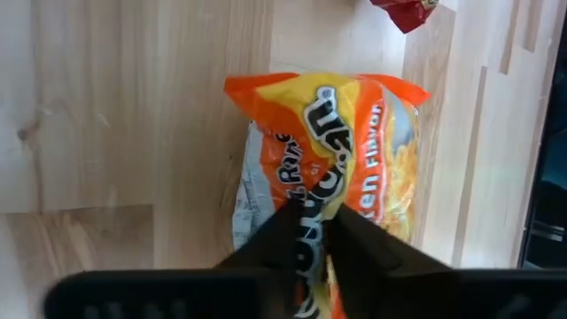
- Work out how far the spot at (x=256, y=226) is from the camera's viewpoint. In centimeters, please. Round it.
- Roughly 10 cm.
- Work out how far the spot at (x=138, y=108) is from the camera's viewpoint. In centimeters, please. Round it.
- Roughly 10 cm.
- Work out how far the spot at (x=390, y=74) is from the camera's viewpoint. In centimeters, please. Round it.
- Roughly 16 cm.
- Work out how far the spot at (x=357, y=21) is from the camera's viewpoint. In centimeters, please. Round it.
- Roughly 14 cm.
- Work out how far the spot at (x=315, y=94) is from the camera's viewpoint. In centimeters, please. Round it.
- Roughly 9 cm.
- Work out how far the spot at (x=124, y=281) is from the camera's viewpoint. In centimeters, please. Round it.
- Roughly 4 cm.
